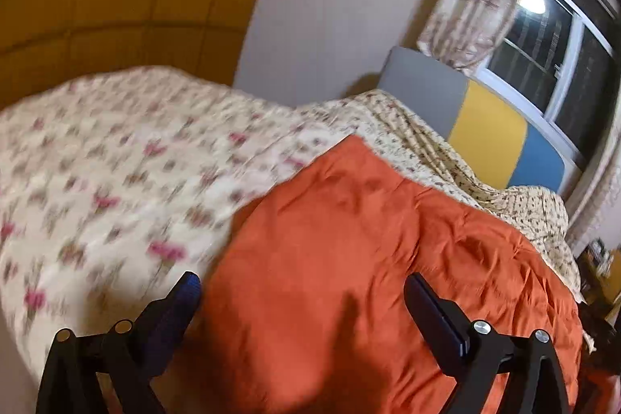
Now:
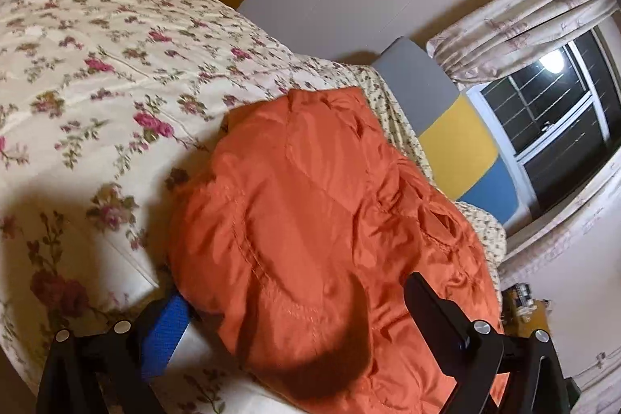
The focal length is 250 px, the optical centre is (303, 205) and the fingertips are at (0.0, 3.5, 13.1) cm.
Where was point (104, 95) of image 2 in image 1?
[116, 234]
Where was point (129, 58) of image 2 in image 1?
[132, 185]
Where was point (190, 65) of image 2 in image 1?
[189, 172]
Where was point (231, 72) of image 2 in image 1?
[231, 164]
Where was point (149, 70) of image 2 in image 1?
[152, 193]
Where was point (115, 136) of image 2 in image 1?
[135, 274]
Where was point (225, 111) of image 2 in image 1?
[232, 213]
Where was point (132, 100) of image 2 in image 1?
[142, 232]
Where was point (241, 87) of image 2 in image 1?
[244, 178]
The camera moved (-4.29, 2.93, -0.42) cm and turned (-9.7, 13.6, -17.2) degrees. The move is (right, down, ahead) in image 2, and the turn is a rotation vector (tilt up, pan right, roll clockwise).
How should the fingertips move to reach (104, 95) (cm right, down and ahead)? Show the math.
Match in image 1: (116, 234)
Lens distortion: too large to triangulate
Depth by eye ≈ 13.4 cm
Right of the camera ≈ -15.6 cm
Down from the camera ≈ -8.6 cm
Offset = (right, down, depth) - fingertips = (-15.6, -8.6, 13.4) - (0.0, 3.5, 13.1) = (-15.6, -12.1, 0.3) cm
Between the fingers? no
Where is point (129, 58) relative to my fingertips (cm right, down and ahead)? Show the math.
Match in image 1: (132, 185)
Lens distortion: too large to triangulate
Depth by eye ≈ 17.0 cm
Right of the camera ≈ -17.1 cm
Down from the camera ≈ -14.5 cm
Offset = (right, down, depth) - fingertips = (-17.1, -14.5, 17.0) - (0.0, 3.5, 13.1) = (-17.1, -18.0, 3.9) cm
Between the fingers? no
